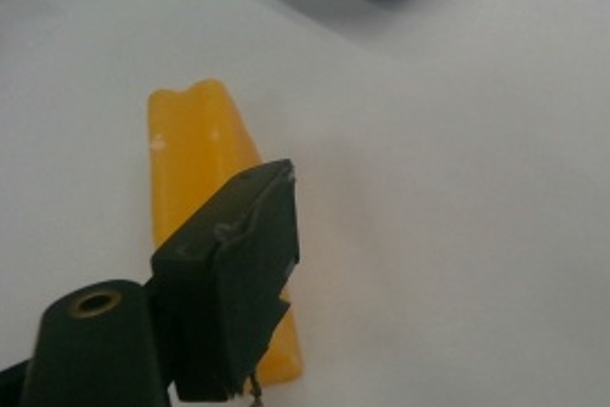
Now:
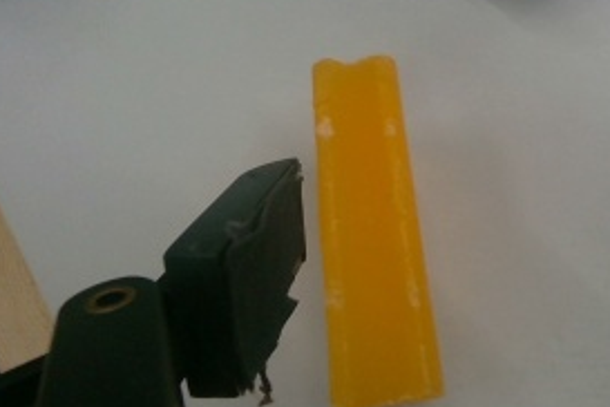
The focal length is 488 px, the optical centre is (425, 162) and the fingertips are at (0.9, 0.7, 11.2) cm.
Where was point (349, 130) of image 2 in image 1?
[179, 141]
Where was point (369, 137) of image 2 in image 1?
[197, 144]
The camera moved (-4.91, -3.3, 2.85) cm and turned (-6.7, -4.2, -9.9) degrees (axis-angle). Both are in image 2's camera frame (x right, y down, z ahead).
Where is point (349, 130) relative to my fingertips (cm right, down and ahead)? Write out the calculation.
In image 1: (179, 141)
Lens distortion: small
Without the rotation = (179, 141) rotated by (6.7, 4.2, 9.9) degrees = (230, 47)
Shift in x = 230 − 349 = -119 px
Pixels from centre = 230 − 425 = -195 px
Depth = (focal length × move right − pixels from centre × move ahead) / shift = (488 × (-4.91) − (-195) × 2.85) / (-119) = (-2396.08 − (-555.75)) / (-119) = -1840.33 / (-119) = 15.5 cm
Right of the camera = (x − centre x) × depth / focal length = (349 − 425) × 15.5 / 488 = -2.4 cm
Down from the camera = (y − centre y) × depth / focal length = (130 − 162) × 15.5 / 488 = -1.0 cm
Offset = (right, down, depth) − fingertips = (-2.4, -1.0, 15.5) − (0.9, 0.7, 11.2) = (-3.3, -1.7, 4.3) cm
Between the fingers? no
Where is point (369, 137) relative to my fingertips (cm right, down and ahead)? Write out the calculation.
In image 1: (197, 144)
Lens distortion: small
Without the rotation = (197, 144) rotated by (6.7, 4.2, 9.9) degrees = (247, 52)
Shift in x = 247 − 369 = -122 px
Pixels from centre = 247 − 425 = -178 px
Depth = (focal length × move right − pixels from centre × move ahead) / shift = (488 × (-4.91) − (-178) × 2.85) / (-122) = (-2396.08 − (-507.3)) / (-122) = -1888.78 / (-122) = 15.5 cm
Right of the camera = (x − centre x) × depth / focal length = (369 − 425) × 15.5 / 488 = -1.8 cm
Down from the camera = (y − centre y) × depth / focal length = (137 − 162) × 15.5 / 488 = -0.8 cm
Offset = (right, down, depth) − fingertips = (-1.8, -0.8, 15.5) − (0.9, 0.7, 11.2) = (-2.7, -1.5, 4.3) cm
Between the fingers? no
